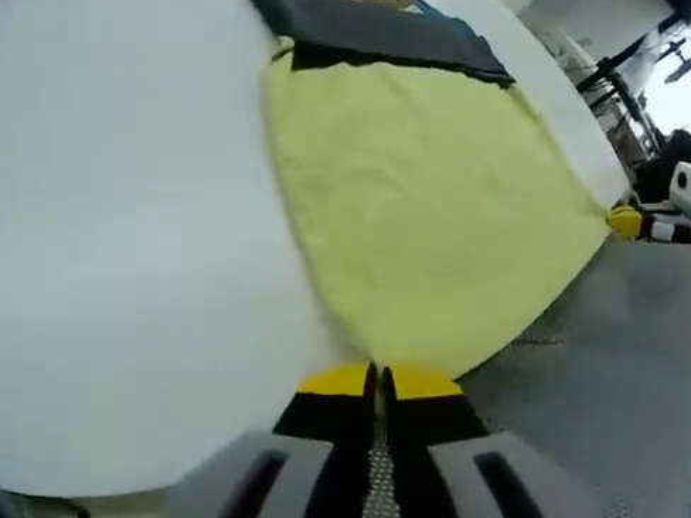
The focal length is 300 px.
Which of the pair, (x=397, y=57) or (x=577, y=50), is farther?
(x=577, y=50)

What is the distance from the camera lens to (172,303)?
0.126 meters

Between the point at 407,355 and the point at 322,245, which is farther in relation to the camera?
the point at 322,245

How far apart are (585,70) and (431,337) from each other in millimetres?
2325

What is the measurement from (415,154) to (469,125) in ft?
0.293

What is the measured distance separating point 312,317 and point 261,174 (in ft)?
0.275

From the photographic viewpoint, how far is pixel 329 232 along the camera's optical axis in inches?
6.48

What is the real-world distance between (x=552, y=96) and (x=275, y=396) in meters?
0.620

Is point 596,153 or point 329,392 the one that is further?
point 596,153

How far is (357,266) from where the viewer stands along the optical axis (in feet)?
0.528

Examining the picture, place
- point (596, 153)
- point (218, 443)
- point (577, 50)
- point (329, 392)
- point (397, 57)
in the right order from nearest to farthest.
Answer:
point (329, 392) → point (218, 443) → point (397, 57) → point (596, 153) → point (577, 50)

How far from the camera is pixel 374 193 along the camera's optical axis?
0.178 metres

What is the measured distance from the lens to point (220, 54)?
173 mm

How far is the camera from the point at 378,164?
7.27 inches

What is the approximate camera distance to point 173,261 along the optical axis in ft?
0.433

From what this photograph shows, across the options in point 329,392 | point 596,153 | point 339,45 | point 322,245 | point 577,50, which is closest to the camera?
point 329,392

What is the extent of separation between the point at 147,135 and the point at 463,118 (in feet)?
0.846

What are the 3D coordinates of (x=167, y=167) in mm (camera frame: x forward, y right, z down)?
(141, -102, -49)

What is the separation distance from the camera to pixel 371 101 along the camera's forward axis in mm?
204

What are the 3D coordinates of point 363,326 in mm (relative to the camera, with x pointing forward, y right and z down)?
(149, 9, 34)

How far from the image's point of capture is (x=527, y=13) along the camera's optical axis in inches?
110.53

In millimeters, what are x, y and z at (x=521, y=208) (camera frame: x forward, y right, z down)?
(221, 150, -41)

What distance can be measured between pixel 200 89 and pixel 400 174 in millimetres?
150
